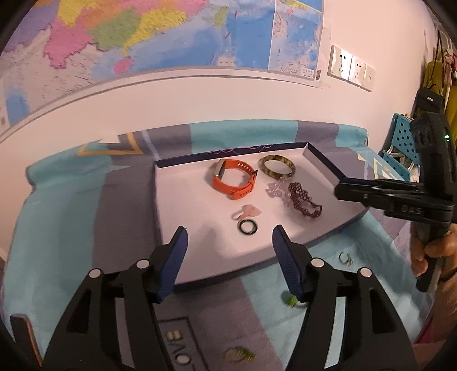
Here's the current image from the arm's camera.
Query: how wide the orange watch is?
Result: About 6.0 cm.
